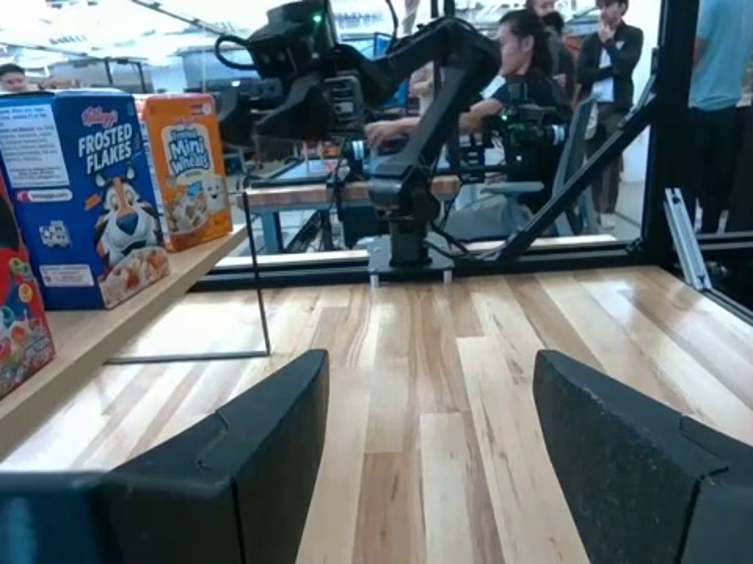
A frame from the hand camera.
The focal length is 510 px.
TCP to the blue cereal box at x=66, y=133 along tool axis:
181 mm
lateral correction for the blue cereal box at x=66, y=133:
left
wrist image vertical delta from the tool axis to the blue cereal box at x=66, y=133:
up 40 mm
